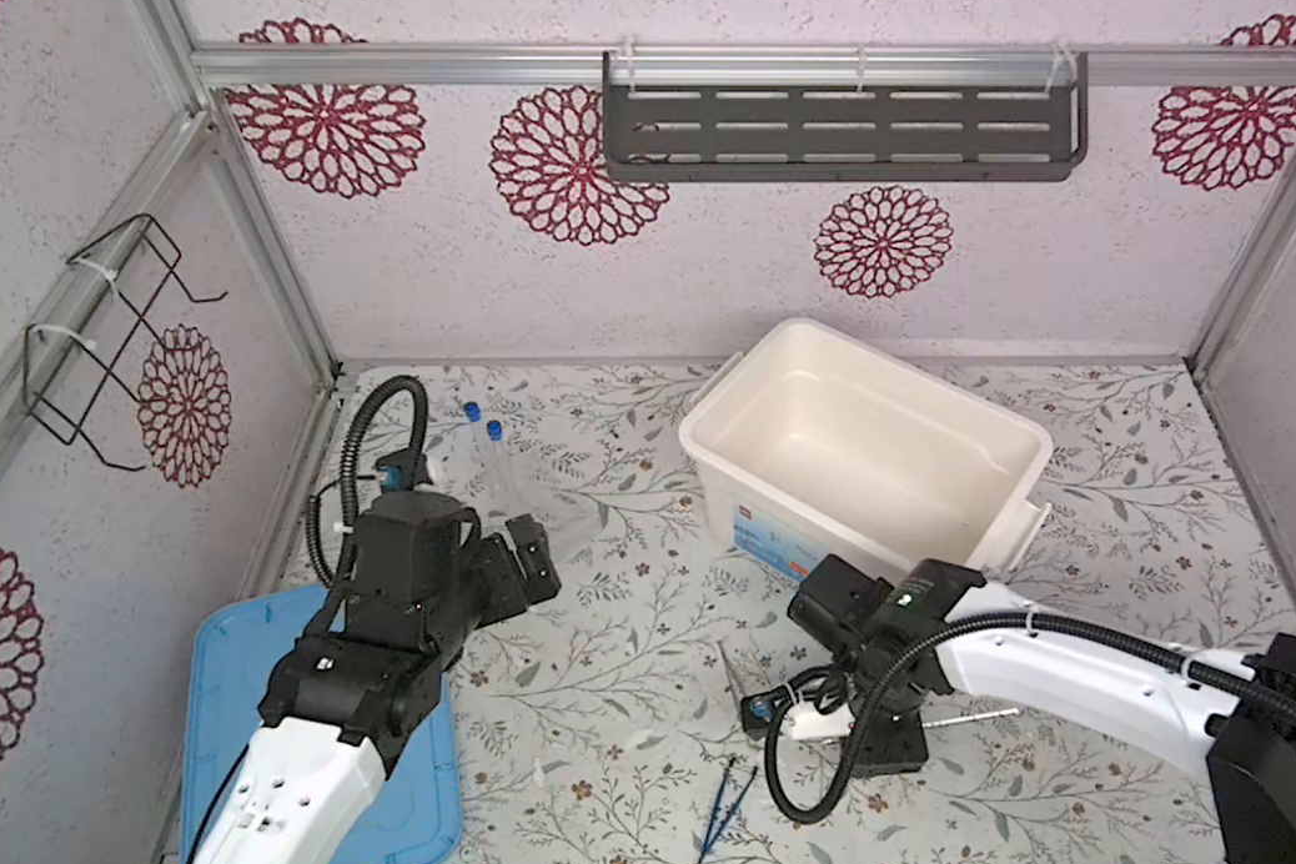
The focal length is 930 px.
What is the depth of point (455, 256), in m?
1.151
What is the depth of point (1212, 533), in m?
1.073
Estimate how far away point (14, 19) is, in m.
0.731
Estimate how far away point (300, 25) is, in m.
0.934
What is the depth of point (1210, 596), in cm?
102.1
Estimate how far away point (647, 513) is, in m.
1.089
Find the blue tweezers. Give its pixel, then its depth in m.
(716, 824), 0.858 m
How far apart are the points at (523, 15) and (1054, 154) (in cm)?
55.5
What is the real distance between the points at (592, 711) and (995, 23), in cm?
80.3
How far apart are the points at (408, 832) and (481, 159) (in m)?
0.705
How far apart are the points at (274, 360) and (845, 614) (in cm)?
85.2
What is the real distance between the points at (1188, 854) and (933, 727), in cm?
24.6
